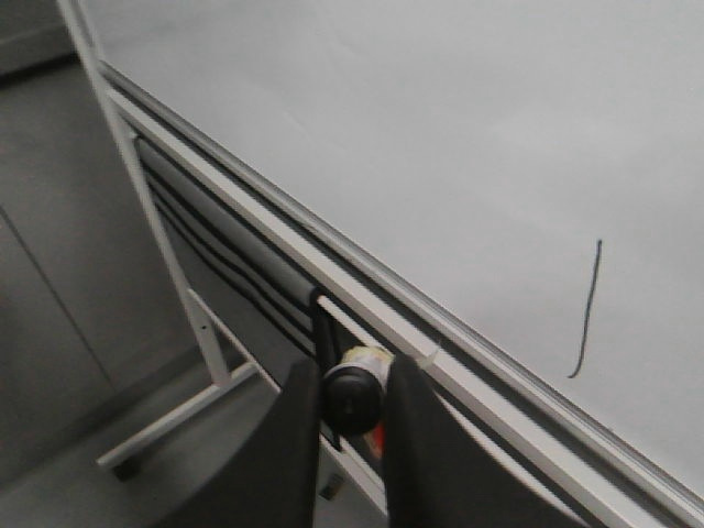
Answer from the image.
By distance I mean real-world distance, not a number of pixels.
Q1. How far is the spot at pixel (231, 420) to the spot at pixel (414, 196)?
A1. 106.0 centimeters

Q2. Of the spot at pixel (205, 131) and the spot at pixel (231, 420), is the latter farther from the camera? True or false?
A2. true

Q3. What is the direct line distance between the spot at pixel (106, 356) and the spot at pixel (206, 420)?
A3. 26.3 centimeters

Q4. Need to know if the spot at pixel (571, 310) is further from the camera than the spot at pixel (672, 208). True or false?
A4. true

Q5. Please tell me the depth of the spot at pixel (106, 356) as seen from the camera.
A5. 113.5 centimeters

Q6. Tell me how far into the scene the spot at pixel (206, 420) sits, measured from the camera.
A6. 123.1 centimeters

